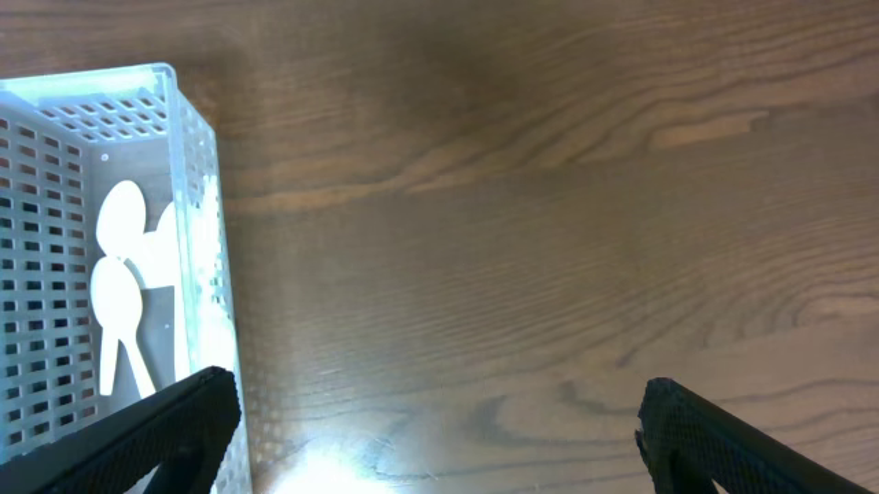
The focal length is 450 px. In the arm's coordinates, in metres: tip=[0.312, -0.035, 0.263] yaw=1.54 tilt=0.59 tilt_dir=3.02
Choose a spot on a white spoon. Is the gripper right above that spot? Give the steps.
White spoon: at (120, 225)
Going straight down, the gripper lands at: (416, 339)
Gap right in the image ~ -0.240 m
Gap up in the image ~ 0.088 m
Image right, in the arm's axes = (cos(yaw), sin(yaw)) = (cos(1.54), sin(1.54)) = (0.031, 1.000)
Image up, in the arm's axes = (-sin(yaw), cos(yaw)) = (-1.000, 0.031)
Move = gap right * image right + gap up * image up = -0.240 * (0.031, 1.000) + 0.088 * (-1.000, 0.031) = (-0.095, -0.237) m
Target = tip + move = (0.312, -0.035) + (-0.095, -0.237) = (0.217, -0.272) m
Length of the move = sqrt((-0.095)**2 + (-0.237)**2) = 0.255 m
Lined up (within 0.02 m)? 0.255 >= 0.02, so no
